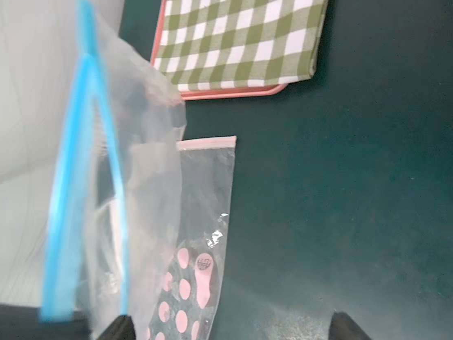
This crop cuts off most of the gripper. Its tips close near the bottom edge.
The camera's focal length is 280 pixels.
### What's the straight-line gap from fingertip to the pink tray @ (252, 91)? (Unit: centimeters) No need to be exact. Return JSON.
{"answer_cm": 30}

